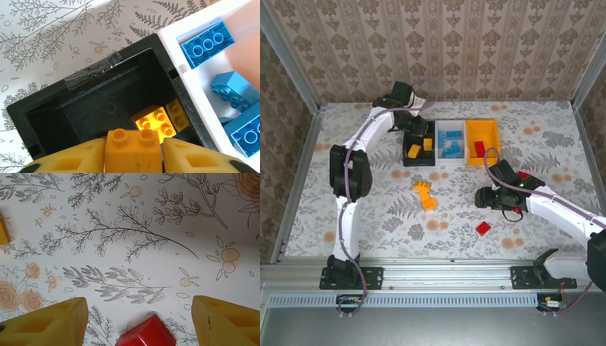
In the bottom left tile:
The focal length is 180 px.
fingertip plane to the red brick at (x=145, y=333) ... 33 mm.
shift to point the fingers at the red brick at (x=145, y=333) ... Right: 6 mm; down: 68 mm.
